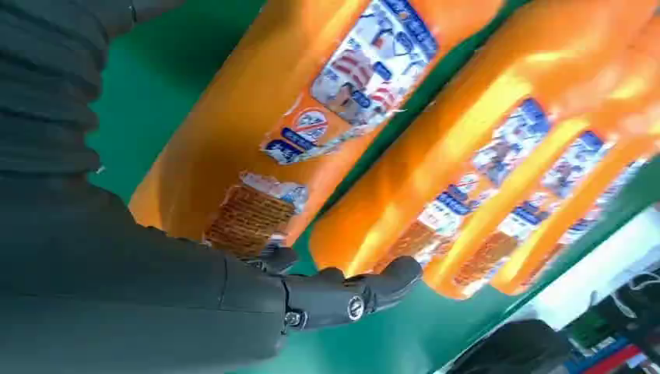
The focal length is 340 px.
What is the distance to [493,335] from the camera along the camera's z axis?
0.741 meters

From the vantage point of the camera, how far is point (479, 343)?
0.750 meters

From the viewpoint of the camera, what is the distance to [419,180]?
0.221 meters

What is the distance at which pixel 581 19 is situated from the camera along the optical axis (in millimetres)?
190

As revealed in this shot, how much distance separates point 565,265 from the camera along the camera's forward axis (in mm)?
614

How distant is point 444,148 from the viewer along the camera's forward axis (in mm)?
215

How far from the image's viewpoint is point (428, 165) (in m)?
0.218

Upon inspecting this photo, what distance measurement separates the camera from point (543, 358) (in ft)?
2.321

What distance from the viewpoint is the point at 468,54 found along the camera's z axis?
0.711ft
